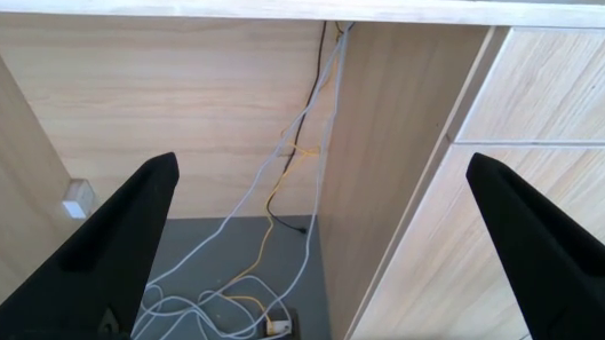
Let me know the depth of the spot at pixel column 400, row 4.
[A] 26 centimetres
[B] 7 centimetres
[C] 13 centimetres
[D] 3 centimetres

A

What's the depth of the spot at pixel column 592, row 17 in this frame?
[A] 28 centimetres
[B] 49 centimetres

A

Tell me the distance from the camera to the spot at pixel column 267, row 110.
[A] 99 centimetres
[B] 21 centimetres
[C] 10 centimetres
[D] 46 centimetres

A

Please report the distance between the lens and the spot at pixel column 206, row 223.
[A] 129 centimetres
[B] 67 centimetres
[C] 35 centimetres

A

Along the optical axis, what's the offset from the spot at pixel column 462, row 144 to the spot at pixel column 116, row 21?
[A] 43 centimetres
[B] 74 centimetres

A

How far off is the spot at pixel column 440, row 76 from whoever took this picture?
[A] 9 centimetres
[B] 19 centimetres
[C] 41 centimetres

C

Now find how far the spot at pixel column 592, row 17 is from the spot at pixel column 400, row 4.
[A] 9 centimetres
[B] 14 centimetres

B

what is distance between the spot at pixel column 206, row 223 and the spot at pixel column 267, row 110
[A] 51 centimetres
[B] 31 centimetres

A

